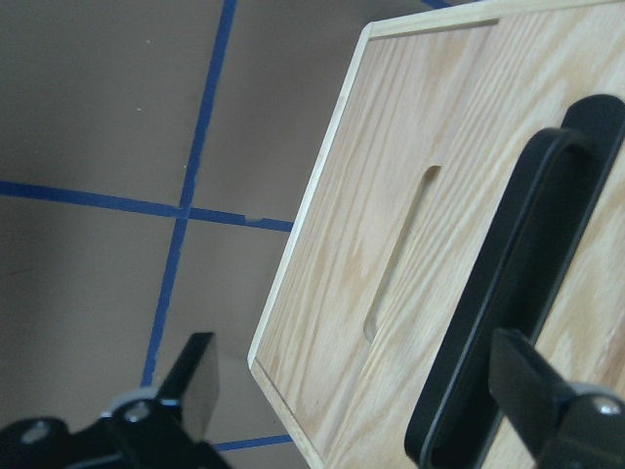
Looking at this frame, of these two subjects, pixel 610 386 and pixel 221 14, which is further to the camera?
pixel 221 14

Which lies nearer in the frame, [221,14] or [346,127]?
[221,14]

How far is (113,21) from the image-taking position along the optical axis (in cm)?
31.5

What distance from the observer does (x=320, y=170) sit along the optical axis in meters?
0.407

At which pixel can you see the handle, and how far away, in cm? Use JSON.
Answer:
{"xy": [518, 293], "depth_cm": 20.2}

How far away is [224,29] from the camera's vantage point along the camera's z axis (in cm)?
34.9

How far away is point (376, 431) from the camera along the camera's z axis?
0.268m

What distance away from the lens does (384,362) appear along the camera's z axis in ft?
0.903

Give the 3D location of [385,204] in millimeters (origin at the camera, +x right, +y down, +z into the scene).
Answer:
(45, -20, 321)

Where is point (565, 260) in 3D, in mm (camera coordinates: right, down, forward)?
(106, 12, 198)

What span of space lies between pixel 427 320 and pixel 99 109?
10.52 inches

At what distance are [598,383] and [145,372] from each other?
13.83 inches

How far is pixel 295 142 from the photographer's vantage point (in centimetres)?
40.3

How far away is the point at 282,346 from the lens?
1.298ft

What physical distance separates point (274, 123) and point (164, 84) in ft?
0.305

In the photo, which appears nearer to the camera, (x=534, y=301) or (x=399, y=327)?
(x=534, y=301)

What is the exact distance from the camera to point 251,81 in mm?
370

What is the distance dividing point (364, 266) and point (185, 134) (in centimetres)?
17.4
